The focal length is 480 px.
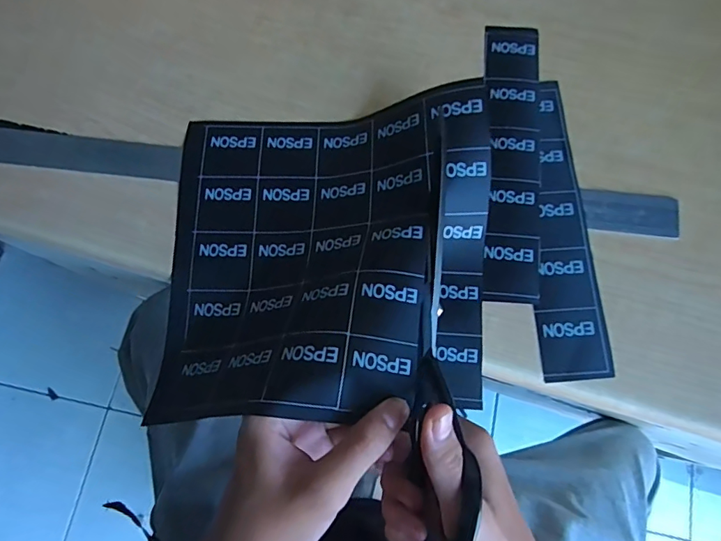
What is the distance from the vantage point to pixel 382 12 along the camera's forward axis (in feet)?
1.214

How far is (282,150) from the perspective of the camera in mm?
340

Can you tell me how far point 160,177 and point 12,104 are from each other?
0.128m

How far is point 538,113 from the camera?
34.4cm

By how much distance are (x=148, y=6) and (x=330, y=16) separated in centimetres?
14.2

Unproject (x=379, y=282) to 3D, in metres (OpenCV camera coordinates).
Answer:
(0.011, 0.007, 0.273)

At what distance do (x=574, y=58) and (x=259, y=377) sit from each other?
31.7 cm

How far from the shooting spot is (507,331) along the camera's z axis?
0.304 metres

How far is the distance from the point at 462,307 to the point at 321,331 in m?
0.100

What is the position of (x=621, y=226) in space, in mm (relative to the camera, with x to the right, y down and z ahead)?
(173, -29, 319)

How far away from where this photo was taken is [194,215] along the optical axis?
32.9 cm

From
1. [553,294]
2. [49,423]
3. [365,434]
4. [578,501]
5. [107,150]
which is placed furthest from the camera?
[49,423]

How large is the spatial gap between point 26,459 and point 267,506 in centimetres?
118.8

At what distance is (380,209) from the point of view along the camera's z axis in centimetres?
30.7

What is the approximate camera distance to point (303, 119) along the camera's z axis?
1.132 ft

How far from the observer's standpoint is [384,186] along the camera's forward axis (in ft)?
1.023

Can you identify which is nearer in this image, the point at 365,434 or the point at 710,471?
the point at 365,434

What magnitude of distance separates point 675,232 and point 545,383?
135mm

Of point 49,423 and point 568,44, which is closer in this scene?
point 568,44

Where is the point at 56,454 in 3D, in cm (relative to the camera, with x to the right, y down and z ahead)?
(-72.2, 43.7, 114.2)

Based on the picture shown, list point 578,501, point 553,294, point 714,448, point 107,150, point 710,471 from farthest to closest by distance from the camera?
point 710,471, point 714,448, point 578,501, point 107,150, point 553,294

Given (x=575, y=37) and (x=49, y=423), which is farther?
(x=49, y=423)

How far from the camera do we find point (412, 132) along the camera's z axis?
0.312 metres
